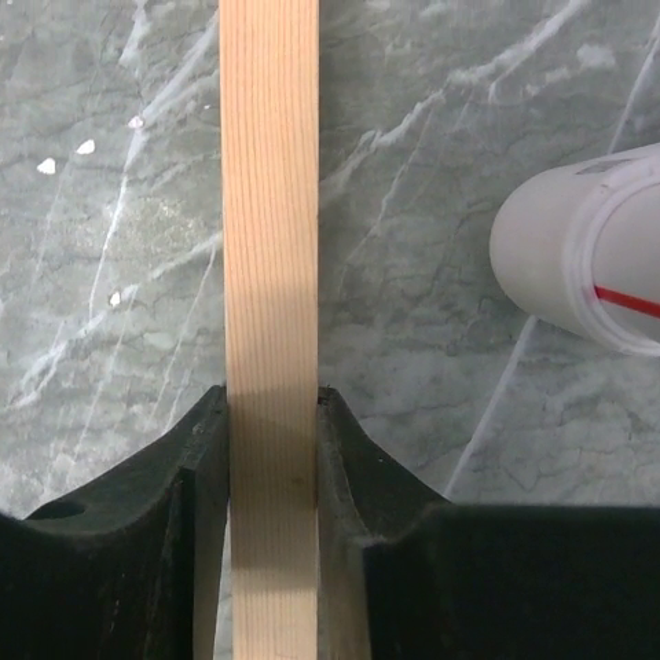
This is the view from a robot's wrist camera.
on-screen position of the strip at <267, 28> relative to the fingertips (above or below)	above
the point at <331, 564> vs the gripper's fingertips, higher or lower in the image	lower
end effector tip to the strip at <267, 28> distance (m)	0.084
